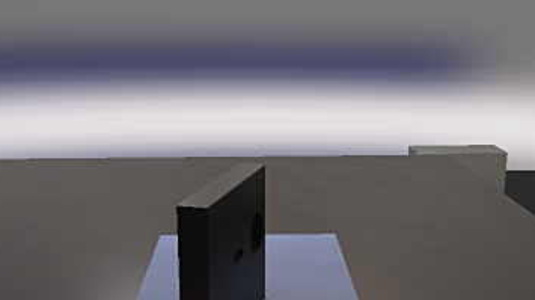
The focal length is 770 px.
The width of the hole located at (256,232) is 0.039 metres.
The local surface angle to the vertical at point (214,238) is 0 degrees.
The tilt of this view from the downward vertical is 79 degrees.
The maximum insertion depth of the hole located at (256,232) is 0.009 metres.
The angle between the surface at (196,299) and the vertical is 0 degrees.
